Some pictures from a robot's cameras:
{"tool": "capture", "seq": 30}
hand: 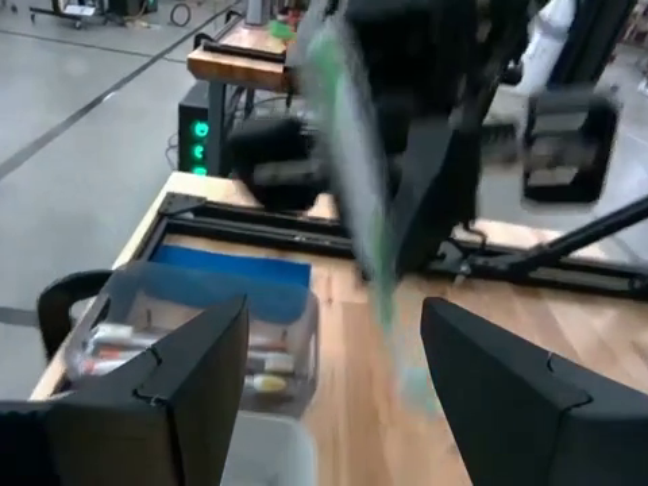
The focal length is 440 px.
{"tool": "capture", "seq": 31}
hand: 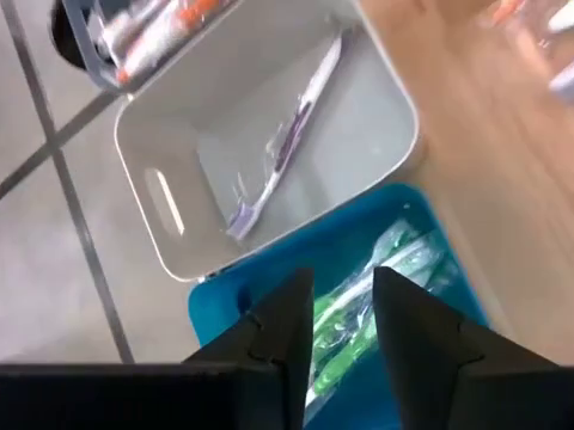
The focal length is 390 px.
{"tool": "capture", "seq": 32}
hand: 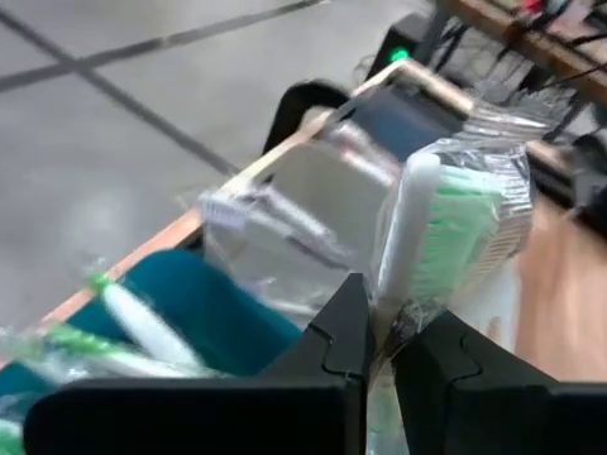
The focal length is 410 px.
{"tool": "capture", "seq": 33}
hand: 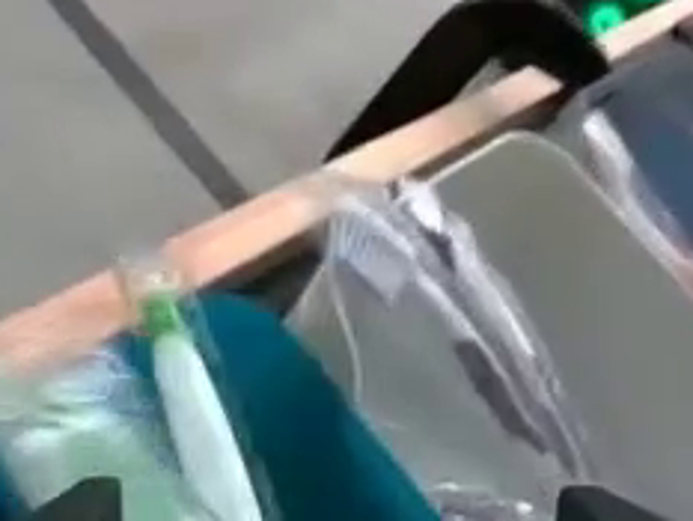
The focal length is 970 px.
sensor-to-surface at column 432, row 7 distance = 8 ft.
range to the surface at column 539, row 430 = 1 ft.
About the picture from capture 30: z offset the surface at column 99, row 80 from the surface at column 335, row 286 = 10 ft.
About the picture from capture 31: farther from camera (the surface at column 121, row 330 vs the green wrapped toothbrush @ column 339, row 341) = The surface at column 121, row 330.
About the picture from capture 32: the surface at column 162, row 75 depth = 7 ft.
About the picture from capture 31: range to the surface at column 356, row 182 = 1 ft.
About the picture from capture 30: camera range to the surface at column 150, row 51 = 15 ft.
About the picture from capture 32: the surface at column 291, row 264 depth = 1 ft.
